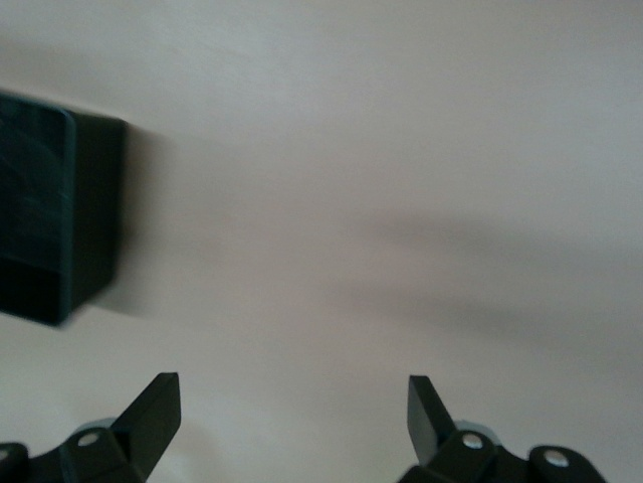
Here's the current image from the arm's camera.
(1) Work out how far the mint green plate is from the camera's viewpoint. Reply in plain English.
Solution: I'd need a view that shows the mint green plate, and this one doesn't.
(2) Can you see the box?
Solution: Yes.
